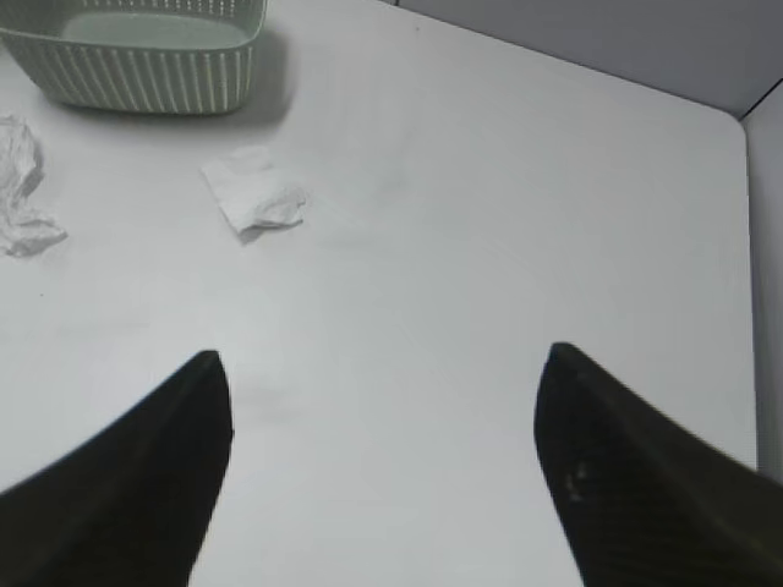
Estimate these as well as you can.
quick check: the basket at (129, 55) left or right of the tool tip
left
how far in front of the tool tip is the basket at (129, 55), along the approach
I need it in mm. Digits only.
378
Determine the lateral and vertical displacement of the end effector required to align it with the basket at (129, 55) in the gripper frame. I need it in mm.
184 left, 33 up
